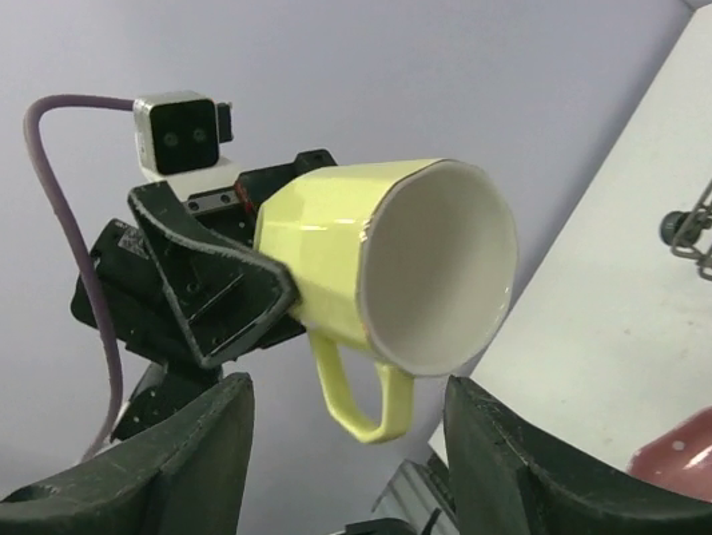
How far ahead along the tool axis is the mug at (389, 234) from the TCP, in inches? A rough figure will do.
3

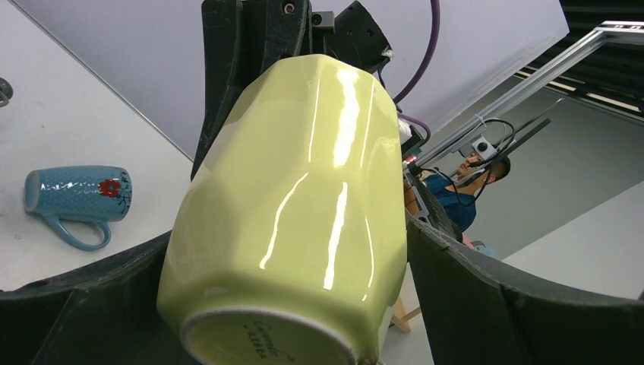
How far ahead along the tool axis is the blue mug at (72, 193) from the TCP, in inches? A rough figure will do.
7

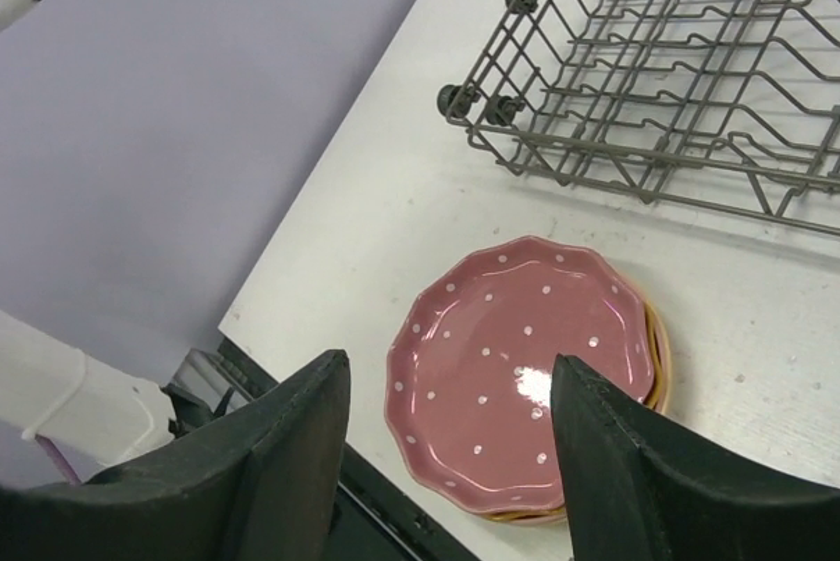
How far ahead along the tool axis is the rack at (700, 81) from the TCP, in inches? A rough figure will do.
14

